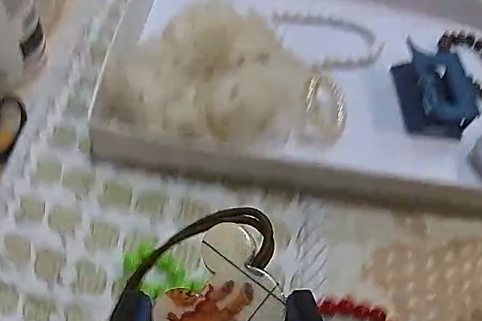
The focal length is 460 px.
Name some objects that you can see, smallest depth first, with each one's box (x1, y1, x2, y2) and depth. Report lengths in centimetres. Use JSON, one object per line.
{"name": "blue hair claw clip", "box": [391, 38, 480, 138], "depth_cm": 30.2}
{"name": "white pearl bracelet", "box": [270, 11, 383, 71], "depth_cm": 33.9}

